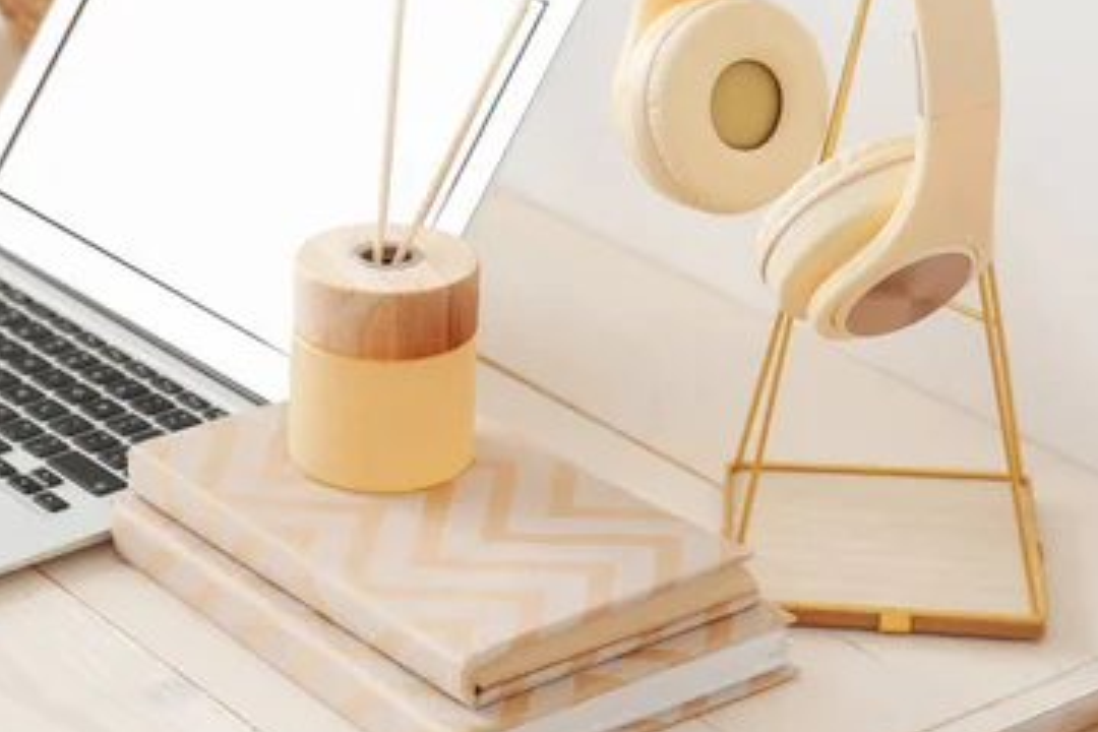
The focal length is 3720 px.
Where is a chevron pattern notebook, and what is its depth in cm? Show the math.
Position in the image: (431, 712)
Opposite edges: (120, 553), (791, 675)
Span in pixels = sqrt((791 - 120)**2 + (675 - 553)**2) = 682 px
Real span ~ 22.0 cm
Depth = focal length * real span / span in pixels = 3720 * 22.0 / 682 = 120.0 cm
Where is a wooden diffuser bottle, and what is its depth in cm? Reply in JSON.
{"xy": [398, 300], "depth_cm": 122.2}
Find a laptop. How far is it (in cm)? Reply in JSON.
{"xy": [102, 227], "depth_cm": 149.2}
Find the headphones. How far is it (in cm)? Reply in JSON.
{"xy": [773, 80], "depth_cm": 124.1}
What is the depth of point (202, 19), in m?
1.496
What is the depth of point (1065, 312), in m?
1.391
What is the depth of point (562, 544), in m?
1.219
